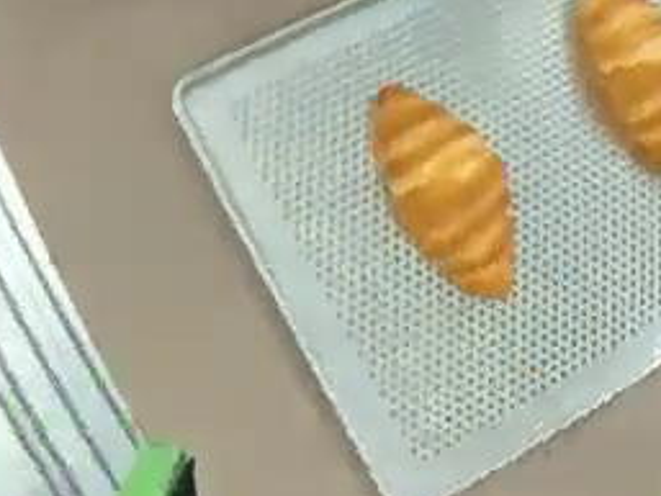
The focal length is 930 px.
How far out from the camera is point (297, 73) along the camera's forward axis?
0.580 m

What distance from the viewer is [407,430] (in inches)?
22.76

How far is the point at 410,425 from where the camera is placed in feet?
1.898

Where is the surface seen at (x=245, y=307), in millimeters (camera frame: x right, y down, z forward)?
(-53, 36, 572)

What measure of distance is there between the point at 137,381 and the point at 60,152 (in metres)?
0.148

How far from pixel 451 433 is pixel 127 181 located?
25.7 centimetres

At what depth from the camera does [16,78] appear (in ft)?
1.842

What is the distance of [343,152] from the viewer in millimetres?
581

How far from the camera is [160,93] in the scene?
57.2 cm

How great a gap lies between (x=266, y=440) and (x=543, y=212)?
23.1 centimetres

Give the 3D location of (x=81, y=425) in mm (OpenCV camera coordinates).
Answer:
(-193, 136, 691)

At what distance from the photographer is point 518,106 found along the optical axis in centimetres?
59.7

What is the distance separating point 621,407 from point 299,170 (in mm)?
264

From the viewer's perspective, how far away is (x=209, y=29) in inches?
22.73

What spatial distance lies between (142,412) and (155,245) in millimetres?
103

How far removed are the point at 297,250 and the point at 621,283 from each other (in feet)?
0.710

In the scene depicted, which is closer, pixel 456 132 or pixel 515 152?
pixel 456 132

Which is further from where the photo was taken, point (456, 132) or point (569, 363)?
point (569, 363)

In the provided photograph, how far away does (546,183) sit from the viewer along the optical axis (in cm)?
59.7

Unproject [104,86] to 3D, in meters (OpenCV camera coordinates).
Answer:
(-0.144, -0.099, 0.568)
